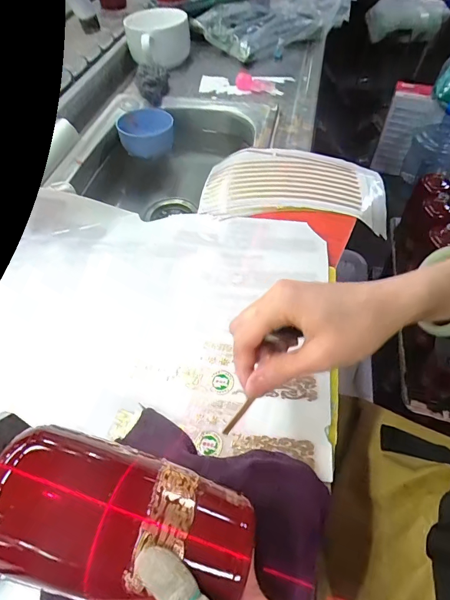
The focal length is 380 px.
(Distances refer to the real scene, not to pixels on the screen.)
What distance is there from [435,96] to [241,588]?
6.398ft

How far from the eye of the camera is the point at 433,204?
3.032 feet

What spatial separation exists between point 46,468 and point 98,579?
70mm

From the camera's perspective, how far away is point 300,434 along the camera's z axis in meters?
0.37

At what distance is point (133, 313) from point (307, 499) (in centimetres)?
27.6

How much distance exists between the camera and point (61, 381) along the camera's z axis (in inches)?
16.30

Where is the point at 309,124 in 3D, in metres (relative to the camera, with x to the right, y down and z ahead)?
(0.158, -0.329, 0.707)

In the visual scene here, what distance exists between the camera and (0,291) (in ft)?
1.61

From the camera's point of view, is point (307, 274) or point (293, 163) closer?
point (307, 274)

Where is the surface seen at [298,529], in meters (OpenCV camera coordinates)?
(0.054, 0.167, 0.281)

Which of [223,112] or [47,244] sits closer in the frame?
[47,244]

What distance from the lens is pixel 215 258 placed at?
490mm

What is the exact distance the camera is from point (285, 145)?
67.8 cm

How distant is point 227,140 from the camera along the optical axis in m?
0.80

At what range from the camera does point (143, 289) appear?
0.48 metres

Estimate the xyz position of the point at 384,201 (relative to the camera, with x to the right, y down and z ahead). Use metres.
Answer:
(0.237, -0.147, 0.564)

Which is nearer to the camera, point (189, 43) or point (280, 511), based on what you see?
point (280, 511)

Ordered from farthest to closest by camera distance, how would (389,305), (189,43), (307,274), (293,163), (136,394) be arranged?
(189,43)
(293,163)
(307,274)
(136,394)
(389,305)

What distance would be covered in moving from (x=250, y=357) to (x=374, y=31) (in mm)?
2439

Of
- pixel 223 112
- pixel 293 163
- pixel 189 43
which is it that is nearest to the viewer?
pixel 293 163

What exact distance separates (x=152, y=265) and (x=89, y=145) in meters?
0.36

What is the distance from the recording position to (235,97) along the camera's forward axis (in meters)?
0.79

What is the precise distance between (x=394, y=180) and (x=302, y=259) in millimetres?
1438
